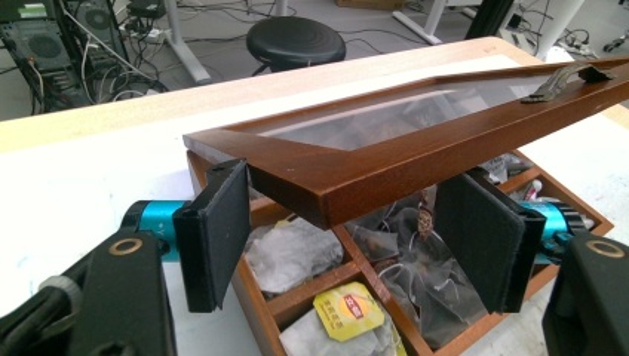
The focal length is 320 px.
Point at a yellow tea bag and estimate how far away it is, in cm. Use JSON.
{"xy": [346, 306], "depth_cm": 17.1}
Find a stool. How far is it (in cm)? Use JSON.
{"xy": [294, 42], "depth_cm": 95.7}
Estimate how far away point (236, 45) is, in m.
1.791
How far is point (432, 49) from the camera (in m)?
0.559
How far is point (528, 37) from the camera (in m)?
2.295
